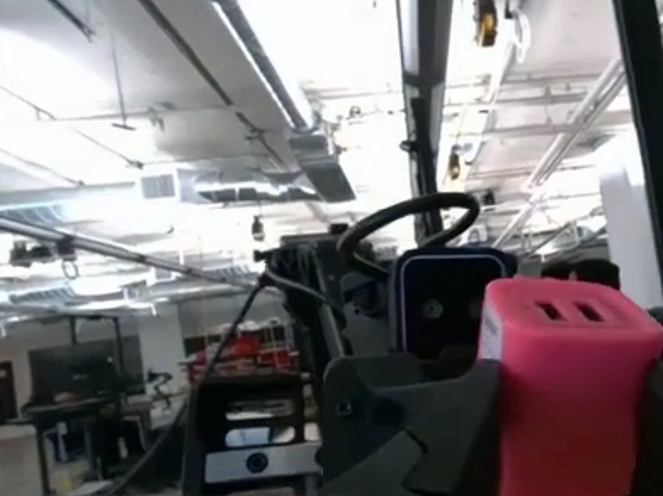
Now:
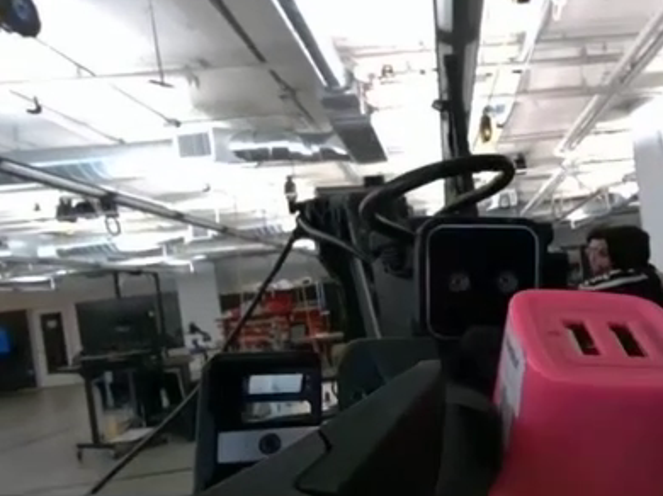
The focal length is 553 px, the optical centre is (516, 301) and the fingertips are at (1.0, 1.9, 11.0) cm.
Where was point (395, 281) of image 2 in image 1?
[367, 320]
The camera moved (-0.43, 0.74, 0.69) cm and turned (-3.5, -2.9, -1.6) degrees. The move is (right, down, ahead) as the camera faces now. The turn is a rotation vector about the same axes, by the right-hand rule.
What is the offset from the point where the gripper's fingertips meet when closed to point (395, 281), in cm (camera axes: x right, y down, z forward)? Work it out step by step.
Same point in image 1: (367, 320)
Lens distortion: small
Without the rotation = (367, 320) rotated by (3.5, 2.9, 1.6) degrees = (397, 282)
Shift in x = 397 - 395 = 2 px, too small to triangulate
Depth by eye ≈ 26.8 cm
Right of the camera = (x - centre x) · depth / focal length = (395 - 516) · 26.8 / 553 = -5.9 cm
Down from the camera = (y - centre y) · depth / focal length = (281 - 301) · 26.8 / 553 = -1.0 cm
From the fingertips = (right, down, depth) - fingertips = (-5.9, -1.0, 26.8) - (1.0, 1.9, 11.0) = (-6.9, -2.9, 15.8) cm
Between the fingers? no
